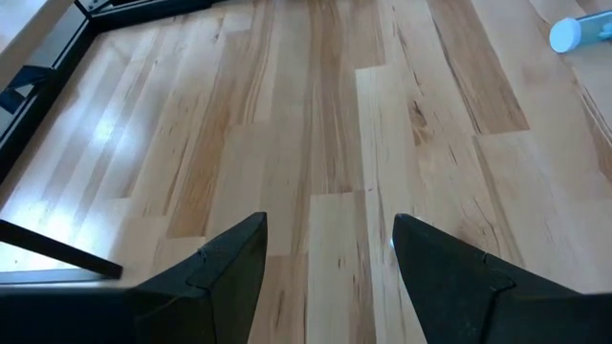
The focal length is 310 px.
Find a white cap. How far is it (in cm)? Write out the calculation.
Location: (566, 32)
Opposite edges: (560, 20), (570, 50)
Size in the image = sqrt((570 - 560)**2 + (50 - 20)**2) = 32 px
True size ~ 2.7 cm
Distance from the camera = focal length * true size / size in the image = 310 * 2.7 / 32 = 26.2 cm
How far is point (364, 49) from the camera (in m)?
0.334
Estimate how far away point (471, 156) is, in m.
0.239
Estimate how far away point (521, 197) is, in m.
0.214
